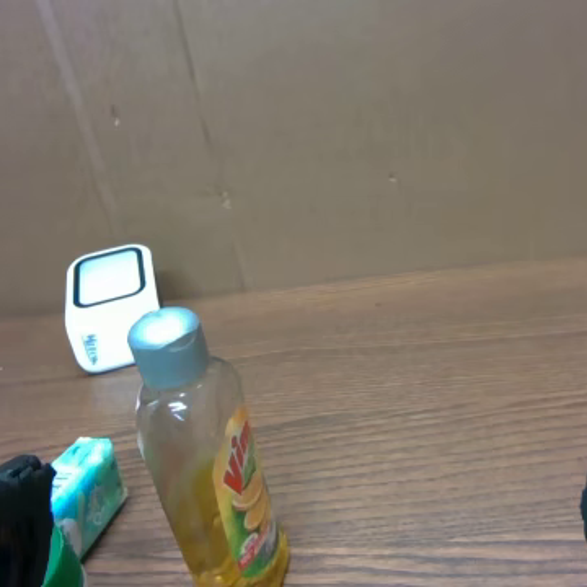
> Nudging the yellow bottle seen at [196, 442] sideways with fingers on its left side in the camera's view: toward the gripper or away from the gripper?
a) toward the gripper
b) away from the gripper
a
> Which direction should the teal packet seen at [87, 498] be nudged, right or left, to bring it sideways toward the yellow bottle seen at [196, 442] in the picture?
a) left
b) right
b
